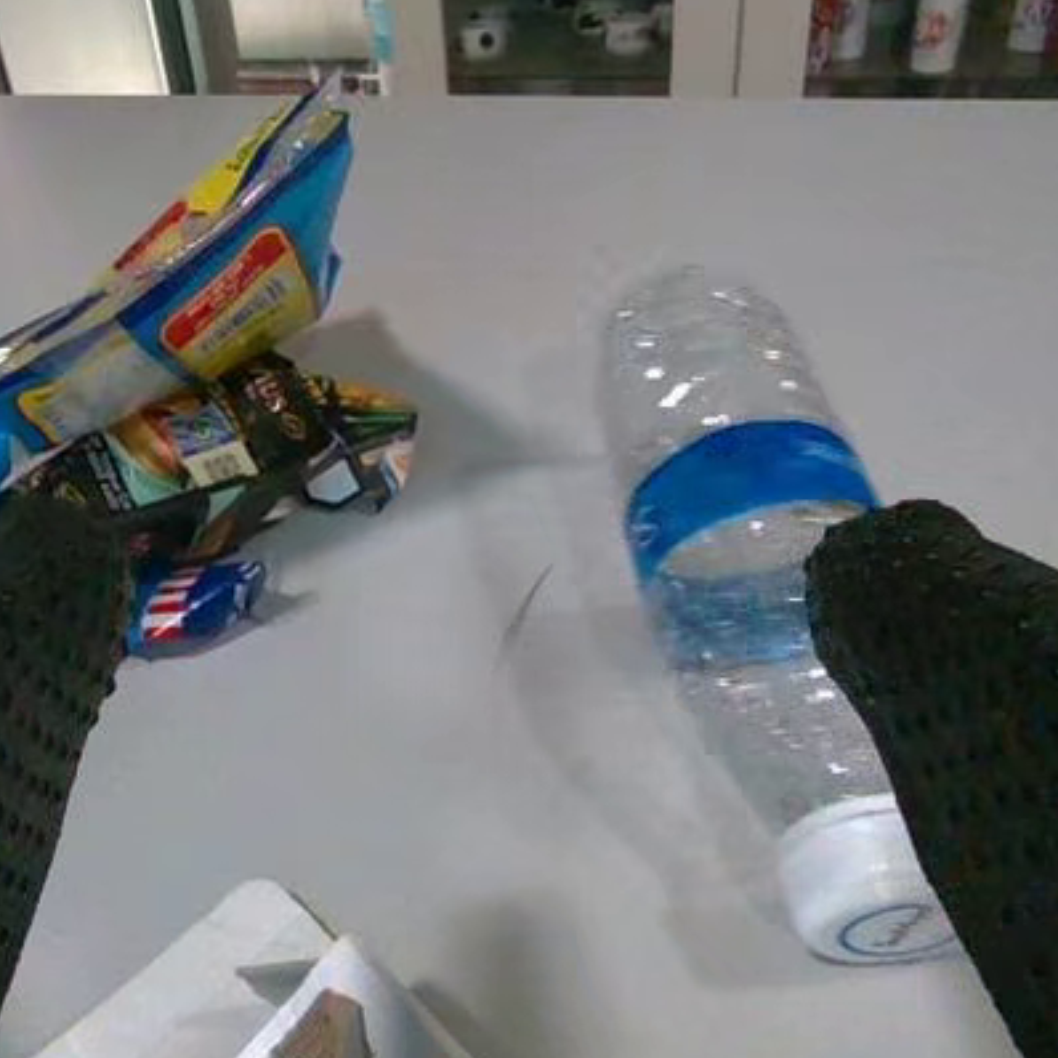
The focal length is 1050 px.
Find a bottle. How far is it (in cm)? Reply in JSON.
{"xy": [740, 469], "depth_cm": 20.5}
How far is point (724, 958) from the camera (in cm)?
17.6
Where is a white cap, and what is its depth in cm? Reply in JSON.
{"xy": [859, 897], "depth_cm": 15.8}
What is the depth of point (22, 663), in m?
0.077
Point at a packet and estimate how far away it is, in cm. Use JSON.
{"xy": [203, 469], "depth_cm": 27.1}
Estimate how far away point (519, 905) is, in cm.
18.7
